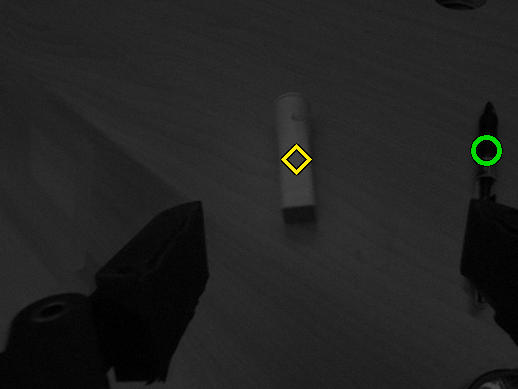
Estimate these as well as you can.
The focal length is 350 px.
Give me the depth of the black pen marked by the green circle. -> 21 cm
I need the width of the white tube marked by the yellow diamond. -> 2 cm
